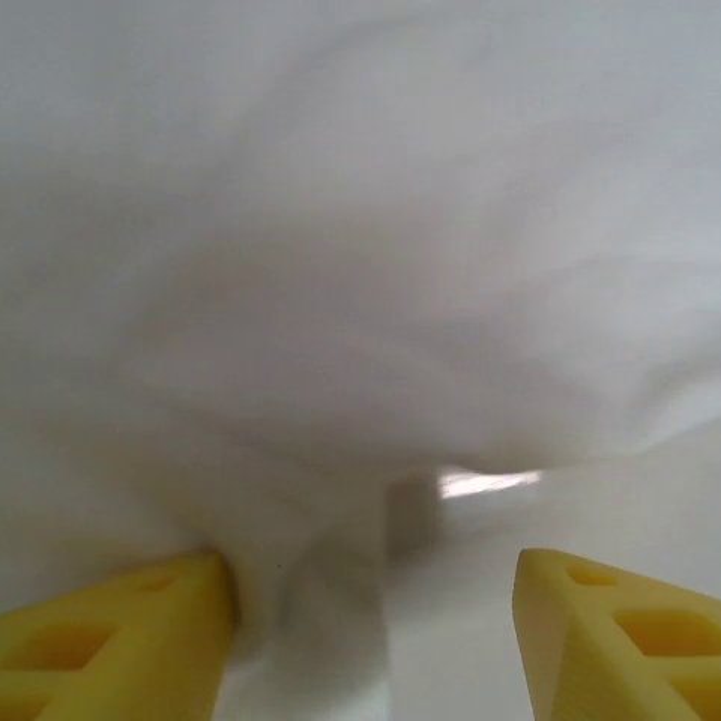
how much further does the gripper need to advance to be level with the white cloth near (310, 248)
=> ~1.5 cm
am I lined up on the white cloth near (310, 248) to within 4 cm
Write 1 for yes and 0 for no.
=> 0
